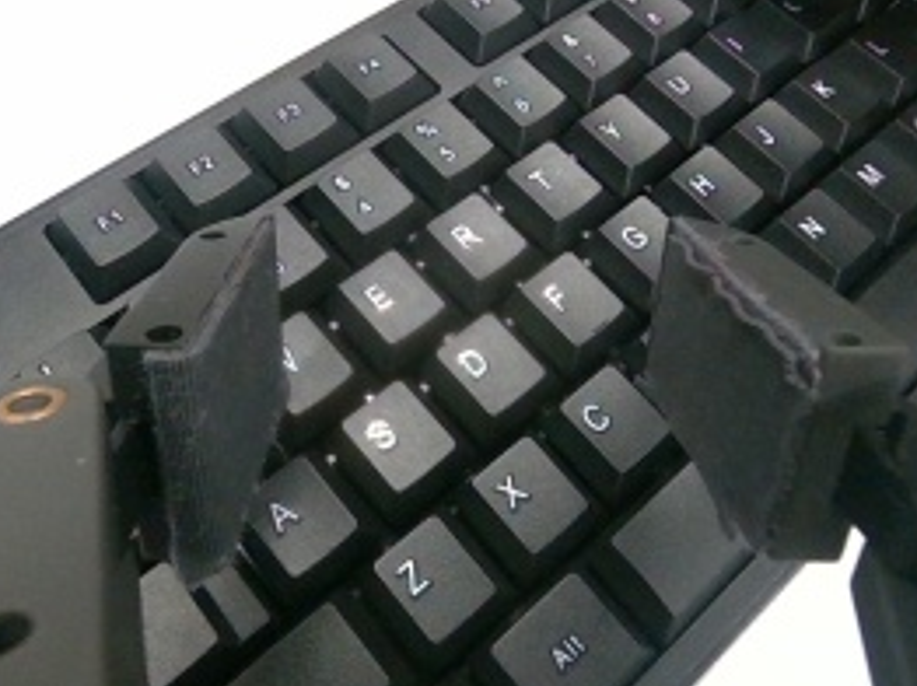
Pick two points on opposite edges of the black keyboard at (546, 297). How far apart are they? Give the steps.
True span ≈ 13.1 cm
Edge pixels: (383, 11), (738, 631)
Apparent span = √((738 - 383)² + (631 - 11)²) = 714 px
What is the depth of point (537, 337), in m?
0.126
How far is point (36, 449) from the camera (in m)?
0.066
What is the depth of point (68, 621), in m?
0.050
